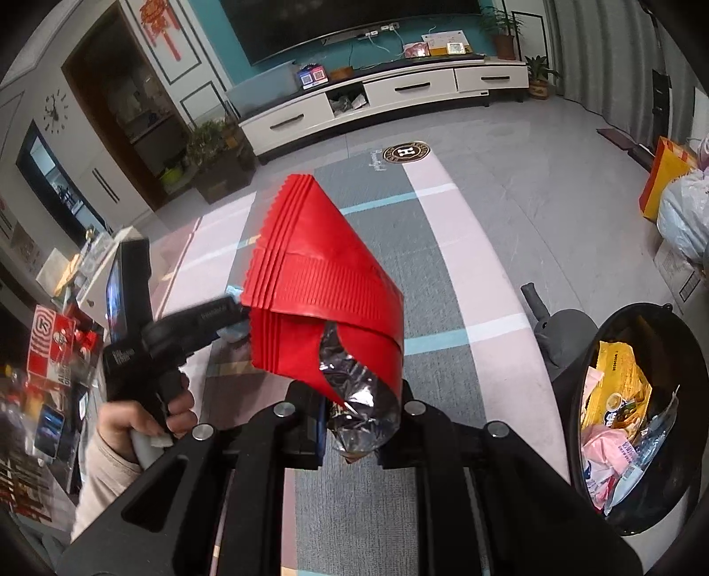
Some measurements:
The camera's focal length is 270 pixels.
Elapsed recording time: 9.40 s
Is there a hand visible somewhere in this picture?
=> Yes, a hand can be seen on the left side.
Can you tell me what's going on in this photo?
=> A gripper holds a torn, shiny packet above a striped surface in a living room, with an open bin of discarded wrappers to the right.
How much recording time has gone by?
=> The elapsed recording time is 9.40 s.
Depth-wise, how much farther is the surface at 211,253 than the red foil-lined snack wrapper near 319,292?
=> about 13.8 inches
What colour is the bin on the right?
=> Black
